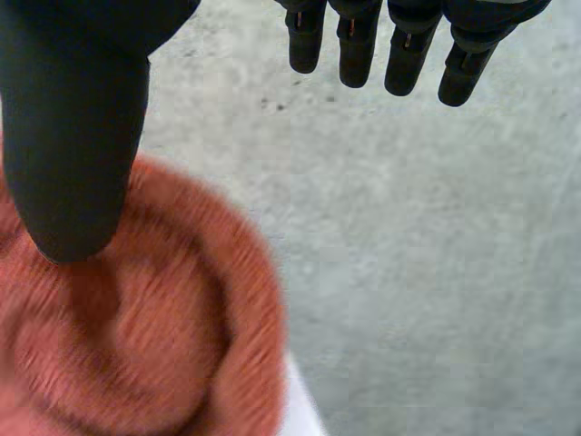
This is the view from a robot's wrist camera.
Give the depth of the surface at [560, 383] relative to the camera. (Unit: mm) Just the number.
753
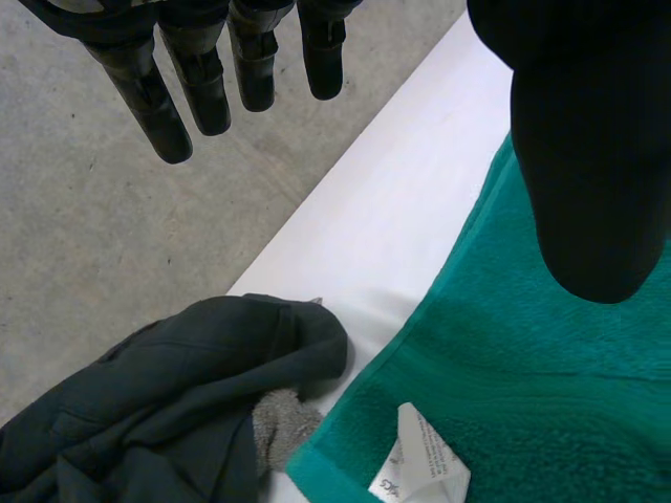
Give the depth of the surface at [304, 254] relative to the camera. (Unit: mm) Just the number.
520
